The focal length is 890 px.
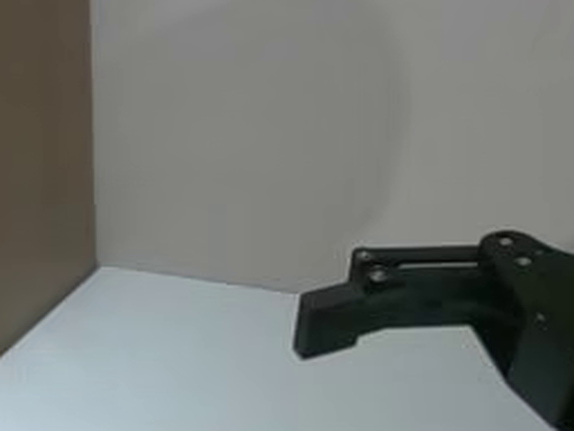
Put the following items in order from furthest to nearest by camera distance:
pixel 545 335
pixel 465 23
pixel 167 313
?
pixel 167 313 → pixel 465 23 → pixel 545 335

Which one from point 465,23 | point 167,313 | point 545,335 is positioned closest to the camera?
point 545,335

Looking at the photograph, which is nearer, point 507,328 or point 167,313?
point 507,328

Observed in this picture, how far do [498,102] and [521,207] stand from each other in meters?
0.088

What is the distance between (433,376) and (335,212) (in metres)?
0.161

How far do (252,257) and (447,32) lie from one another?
9.72 inches

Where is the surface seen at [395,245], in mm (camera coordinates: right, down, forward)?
(89, 27, 769)

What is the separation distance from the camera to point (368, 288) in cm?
24.2

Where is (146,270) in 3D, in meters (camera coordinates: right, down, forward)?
(-0.134, 0.052, 0.832)

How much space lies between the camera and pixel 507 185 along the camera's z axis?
0.733 m

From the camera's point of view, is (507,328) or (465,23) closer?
(507,328)

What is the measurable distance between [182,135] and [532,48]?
27.9 centimetres

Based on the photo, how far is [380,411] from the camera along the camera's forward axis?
63.6cm

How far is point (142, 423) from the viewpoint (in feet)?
1.932

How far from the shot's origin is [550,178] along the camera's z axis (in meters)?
0.725

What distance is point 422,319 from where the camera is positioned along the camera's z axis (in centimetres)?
25.0

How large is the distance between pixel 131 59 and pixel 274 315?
251 mm

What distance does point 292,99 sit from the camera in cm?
73.4

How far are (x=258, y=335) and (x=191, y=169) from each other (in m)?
0.155

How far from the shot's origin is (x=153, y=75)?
74.6cm

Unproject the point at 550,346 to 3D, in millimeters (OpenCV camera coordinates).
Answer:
(62, 32, 220)

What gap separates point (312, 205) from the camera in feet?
2.516
